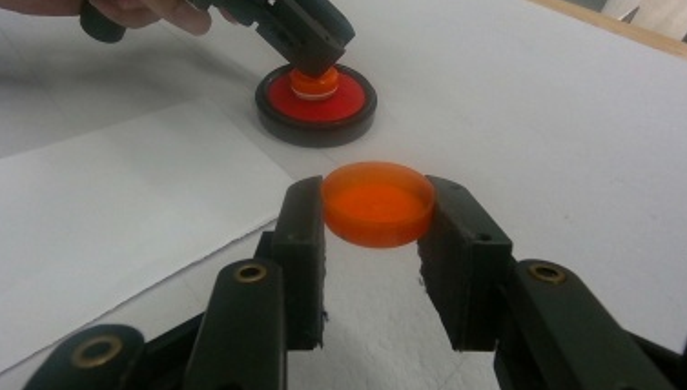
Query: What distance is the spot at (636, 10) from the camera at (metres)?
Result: 1.851
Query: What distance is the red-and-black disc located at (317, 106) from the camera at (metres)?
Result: 0.215
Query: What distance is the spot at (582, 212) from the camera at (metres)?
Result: 0.193
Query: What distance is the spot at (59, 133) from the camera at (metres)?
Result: 0.203
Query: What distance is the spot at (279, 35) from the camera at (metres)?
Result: 0.188
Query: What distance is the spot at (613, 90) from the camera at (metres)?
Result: 0.272
